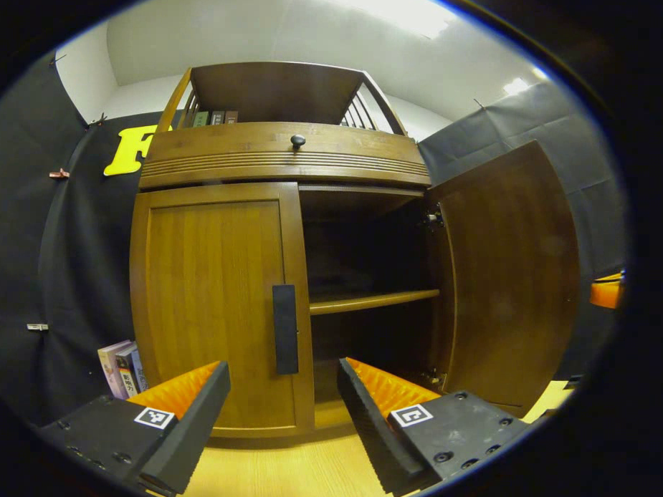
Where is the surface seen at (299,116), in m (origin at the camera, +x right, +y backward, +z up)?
(-0.098, -0.793, 0.617)

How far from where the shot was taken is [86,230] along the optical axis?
47.9 centimetres

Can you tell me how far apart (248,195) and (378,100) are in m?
0.55

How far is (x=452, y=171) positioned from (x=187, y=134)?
1.28 metres

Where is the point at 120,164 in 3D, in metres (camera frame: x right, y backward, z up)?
(-0.835, -0.578, 0.419)

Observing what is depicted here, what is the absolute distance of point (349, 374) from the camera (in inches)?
4.87

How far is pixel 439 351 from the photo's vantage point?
39.2cm

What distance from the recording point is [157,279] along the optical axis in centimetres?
26.5

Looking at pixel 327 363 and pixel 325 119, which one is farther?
pixel 325 119

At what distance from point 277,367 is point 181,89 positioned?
2.522ft

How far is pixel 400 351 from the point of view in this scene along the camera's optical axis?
0.54 metres

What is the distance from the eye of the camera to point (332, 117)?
32.56 inches

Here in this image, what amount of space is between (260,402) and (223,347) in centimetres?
13.3

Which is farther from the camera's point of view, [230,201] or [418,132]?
[418,132]

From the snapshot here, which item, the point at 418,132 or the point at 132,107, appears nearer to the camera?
the point at 132,107

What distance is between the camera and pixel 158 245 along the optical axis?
0.28 meters

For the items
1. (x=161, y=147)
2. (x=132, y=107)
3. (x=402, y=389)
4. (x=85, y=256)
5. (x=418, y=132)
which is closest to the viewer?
(x=402, y=389)

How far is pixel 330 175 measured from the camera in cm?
37.8

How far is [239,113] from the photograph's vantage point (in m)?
0.70

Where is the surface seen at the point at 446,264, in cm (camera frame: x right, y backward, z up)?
(22.3, -40.0, -3.2)

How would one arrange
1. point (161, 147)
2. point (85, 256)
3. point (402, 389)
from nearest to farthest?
1. point (402, 389)
2. point (161, 147)
3. point (85, 256)

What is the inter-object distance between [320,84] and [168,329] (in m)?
0.92

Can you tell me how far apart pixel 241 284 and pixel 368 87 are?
0.77 m
